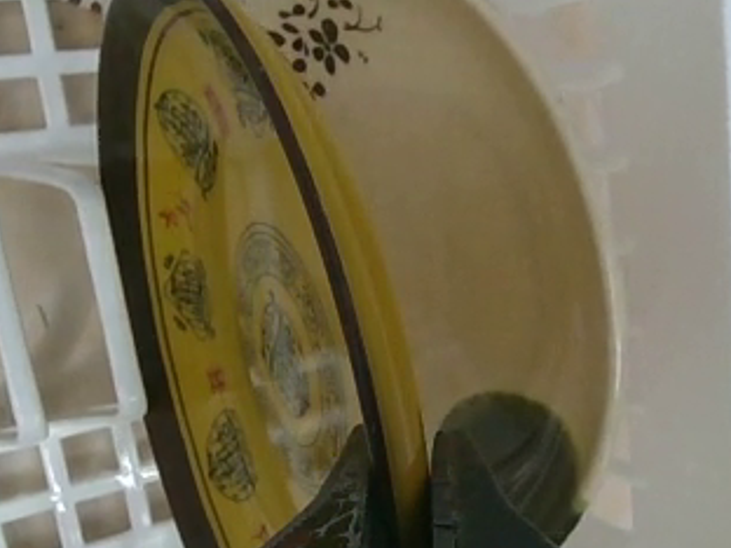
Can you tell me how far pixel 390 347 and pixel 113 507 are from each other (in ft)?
0.603

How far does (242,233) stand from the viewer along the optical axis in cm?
19.7

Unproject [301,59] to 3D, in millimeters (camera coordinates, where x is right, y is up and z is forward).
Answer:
(-15, 53, 231)

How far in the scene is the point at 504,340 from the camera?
0.195m

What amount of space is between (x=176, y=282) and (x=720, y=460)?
13.3 centimetres

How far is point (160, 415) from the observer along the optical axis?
23.7cm

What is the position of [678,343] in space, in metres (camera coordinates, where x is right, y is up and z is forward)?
(0.071, -0.016, 0.203)

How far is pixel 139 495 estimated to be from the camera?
0.916 feet

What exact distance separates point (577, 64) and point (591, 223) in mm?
74

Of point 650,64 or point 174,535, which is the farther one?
point 174,535

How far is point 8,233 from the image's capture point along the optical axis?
25.6 cm

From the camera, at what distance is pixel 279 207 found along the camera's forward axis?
177mm

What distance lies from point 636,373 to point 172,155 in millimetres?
119

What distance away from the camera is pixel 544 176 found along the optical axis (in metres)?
0.167

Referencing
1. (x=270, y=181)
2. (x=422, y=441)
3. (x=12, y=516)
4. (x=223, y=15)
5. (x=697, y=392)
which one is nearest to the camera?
(x=422, y=441)

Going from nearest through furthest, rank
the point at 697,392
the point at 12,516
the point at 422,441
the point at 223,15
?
the point at 422,441 < the point at 223,15 < the point at 697,392 < the point at 12,516

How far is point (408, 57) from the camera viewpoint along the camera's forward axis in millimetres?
202

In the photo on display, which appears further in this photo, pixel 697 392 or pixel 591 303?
pixel 697 392

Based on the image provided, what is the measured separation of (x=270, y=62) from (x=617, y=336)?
7.4cm

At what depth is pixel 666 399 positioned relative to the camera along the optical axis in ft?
0.685

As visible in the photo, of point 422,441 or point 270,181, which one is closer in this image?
point 422,441

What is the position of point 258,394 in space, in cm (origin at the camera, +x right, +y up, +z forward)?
(-2.4, -2.8, 21.4)

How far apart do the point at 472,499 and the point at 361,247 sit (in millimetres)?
38
